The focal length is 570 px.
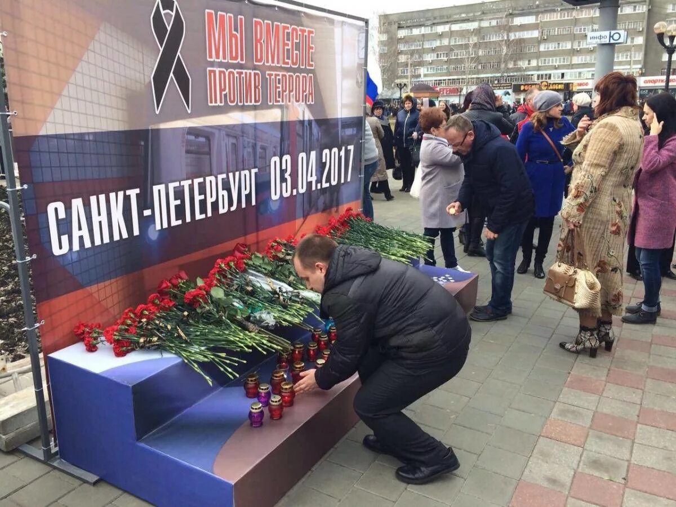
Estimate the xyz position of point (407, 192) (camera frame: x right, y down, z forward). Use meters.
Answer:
(1.43, -1.26, 11.76)

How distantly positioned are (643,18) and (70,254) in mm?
79618

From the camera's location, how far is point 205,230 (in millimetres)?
3625

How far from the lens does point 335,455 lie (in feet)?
10.1

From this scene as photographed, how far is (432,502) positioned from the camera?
2.72m

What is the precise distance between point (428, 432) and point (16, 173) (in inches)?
101

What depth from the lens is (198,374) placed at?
299cm

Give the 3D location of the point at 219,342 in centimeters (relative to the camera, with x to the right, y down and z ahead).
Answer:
(-63, 47, 298)

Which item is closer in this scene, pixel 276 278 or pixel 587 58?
pixel 276 278

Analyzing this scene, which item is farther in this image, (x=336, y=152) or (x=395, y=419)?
(x=336, y=152)

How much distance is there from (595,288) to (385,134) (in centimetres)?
781

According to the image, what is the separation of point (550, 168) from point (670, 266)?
5.87 ft

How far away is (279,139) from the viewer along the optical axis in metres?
4.17

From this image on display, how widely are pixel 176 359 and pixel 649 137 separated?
4.03 metres

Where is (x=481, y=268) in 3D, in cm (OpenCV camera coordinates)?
(167, 17, 659)

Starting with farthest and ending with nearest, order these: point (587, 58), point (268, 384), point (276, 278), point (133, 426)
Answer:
point (587, 58), point (276, 278), point (268, 384), point (133, 426)

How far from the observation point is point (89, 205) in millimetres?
2852

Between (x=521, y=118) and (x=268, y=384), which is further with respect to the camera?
(x=521, y=118)

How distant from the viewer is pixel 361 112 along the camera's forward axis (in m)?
5.29

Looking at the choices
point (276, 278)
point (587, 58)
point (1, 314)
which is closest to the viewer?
point (276, 278)

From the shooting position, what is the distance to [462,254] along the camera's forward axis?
284 inches

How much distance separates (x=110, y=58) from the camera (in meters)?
2.85

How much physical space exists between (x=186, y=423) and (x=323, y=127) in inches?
109
